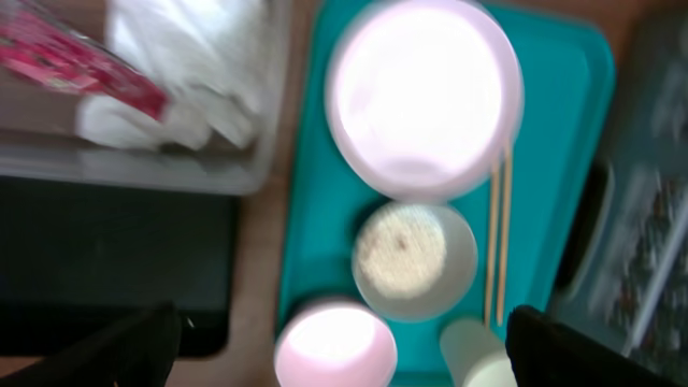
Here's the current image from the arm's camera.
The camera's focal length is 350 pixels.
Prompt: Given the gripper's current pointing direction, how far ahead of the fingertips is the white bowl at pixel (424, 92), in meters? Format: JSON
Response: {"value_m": 0.271}

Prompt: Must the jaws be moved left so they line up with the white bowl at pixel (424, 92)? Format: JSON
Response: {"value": false}

